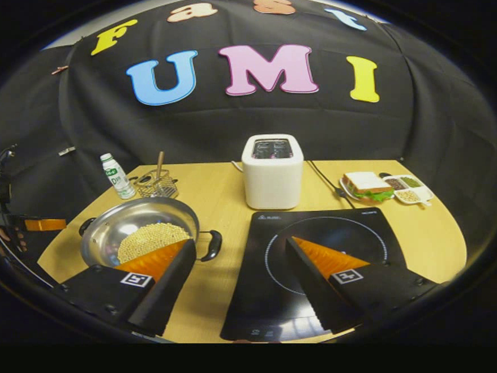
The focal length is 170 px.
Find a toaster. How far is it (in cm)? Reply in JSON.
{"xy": [272, 170], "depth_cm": 31.9}
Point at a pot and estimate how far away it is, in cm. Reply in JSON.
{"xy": [138, 233], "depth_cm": 32.5}
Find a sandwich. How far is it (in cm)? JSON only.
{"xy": [366, 186], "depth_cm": 33.2}
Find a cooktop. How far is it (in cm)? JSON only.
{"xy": [279, 269], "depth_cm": 21.3}
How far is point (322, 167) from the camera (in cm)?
54.3
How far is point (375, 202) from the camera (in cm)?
32.1
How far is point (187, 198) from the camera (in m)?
0.493
